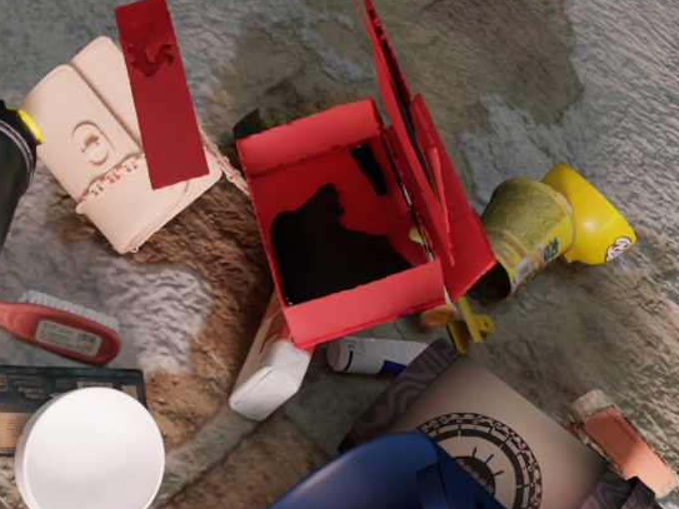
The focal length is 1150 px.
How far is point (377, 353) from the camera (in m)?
1.016
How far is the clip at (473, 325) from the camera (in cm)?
111.3
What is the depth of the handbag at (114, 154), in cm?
103.0
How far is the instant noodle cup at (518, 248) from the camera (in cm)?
115.4
